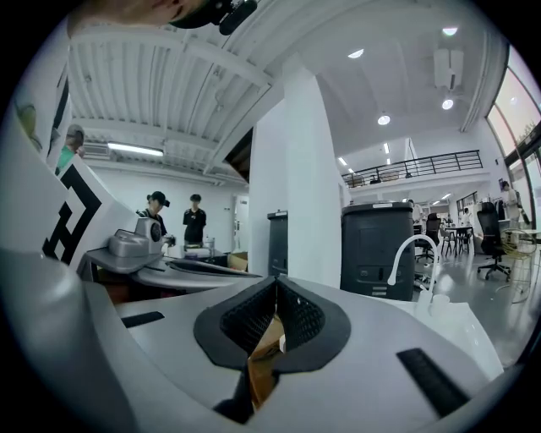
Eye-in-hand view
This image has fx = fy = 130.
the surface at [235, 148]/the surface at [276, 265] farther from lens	the surface at [235, 148]
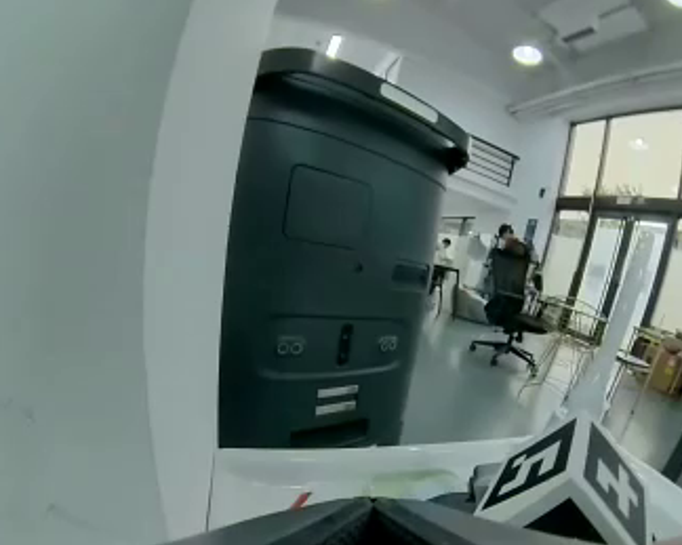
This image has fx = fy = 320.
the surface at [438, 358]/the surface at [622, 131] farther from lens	the surface at [622, 131]
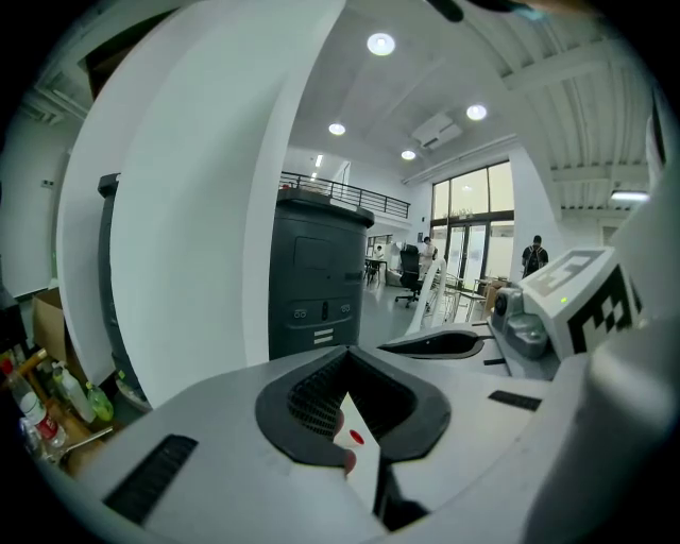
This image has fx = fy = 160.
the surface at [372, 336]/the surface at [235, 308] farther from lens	the surface at [372, 336]
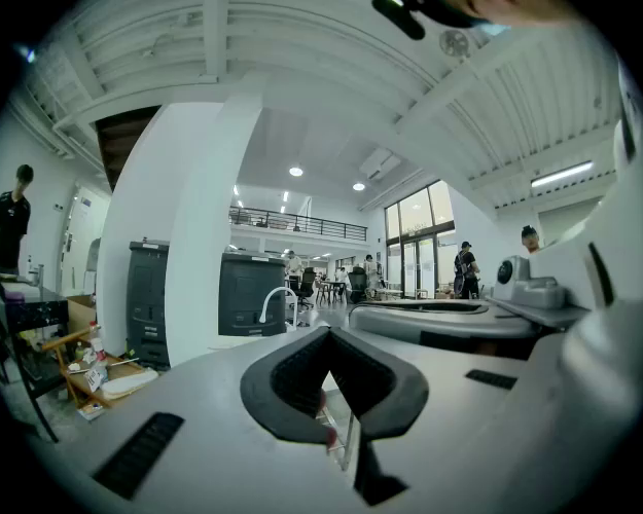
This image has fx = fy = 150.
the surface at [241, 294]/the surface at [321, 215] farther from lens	the surface at [321, 215]
